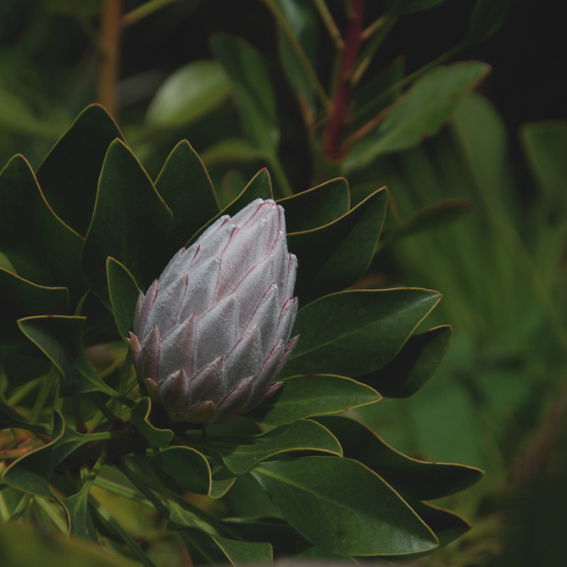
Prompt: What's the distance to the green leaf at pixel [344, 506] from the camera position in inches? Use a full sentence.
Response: From where the picture was taken, the green leaf at pixel [344, 506] is about 19.7 inches away.

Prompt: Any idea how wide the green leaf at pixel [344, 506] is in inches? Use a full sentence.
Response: From the image, the width of the green leaf at pixel [344, 506] is estimated at 1.8 inches.

